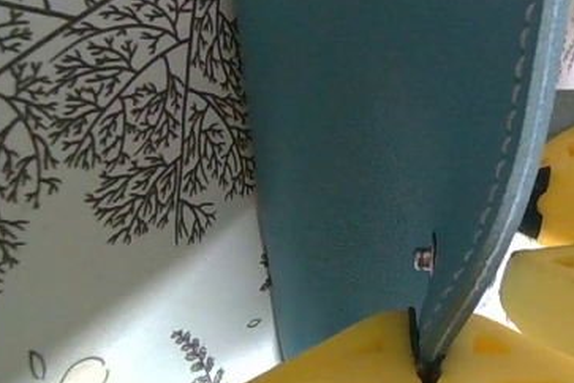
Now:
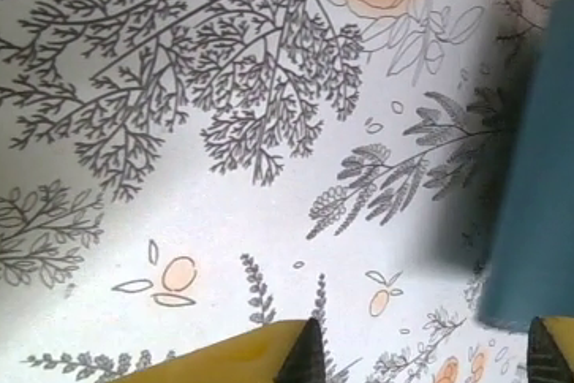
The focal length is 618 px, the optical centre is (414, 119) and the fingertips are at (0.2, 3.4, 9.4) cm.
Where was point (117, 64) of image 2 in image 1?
out of view
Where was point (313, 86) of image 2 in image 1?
[245, 106]
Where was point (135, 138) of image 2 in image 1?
out of view
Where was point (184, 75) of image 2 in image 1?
[44, 128]
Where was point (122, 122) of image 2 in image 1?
out of view
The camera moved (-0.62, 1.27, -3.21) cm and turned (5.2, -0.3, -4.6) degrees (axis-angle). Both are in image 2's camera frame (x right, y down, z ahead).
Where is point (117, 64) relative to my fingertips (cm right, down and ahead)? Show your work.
Same point in image 1: out of view, so can't triangulate
Estimated depth ≈ 10.2 cm
Right of the camera = (x − centre x) × depth / focal length = (117 − 414) × 10.2 / 618 = -4.9 cm
Down from the camera = (y − centre y) × depth / focal length = (64 − 119) × 10.2 / 618 = -0.9 cm
From the fingertips = (right, down, depth) − fingertips = (-4.9, -0.9, 10.2) − (0.2, 3.4, 9.4) = (-5.1, -4.3, 0.8) cm
Would closing now pinch that exact spot? no
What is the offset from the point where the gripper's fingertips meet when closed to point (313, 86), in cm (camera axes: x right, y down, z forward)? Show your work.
Same point in image 1: (245, 106)
Lens distortion: small
Without the rotation = (245, 106) rotated by (-5.2, 0.3, 4.6) degrees = (248, 149)
Disparity in x = 248 − 313 = -65 px
Pixels from centre = 248 − 414 = -166 px
Depth = (focal length × move right − pixels from centre × move ahead) / disparity = (618 × (-0.62) − (-166) × (-3.21)) / (-65) = (-383.16 − 532.86) / (-65) = -916.02 / (-65) = 14.1 cm
Right of the camera = (x − centre x) × depth / focal length = (313 − 414) × 14.1 / 618 = -2.3 cm
Down from the camera = (y − centre y) × depth / focal length = (86 − 119) × 14.1 / 618 = -0.8 cm
From the fingertips = (right, down, depth) − fingertips = (-2.3, -0.8, 14.1) − (0.2, 3.4, 9.4) = (-2.5, -4.2, 4.7) cm
Would closing now pinch that exact spot? no
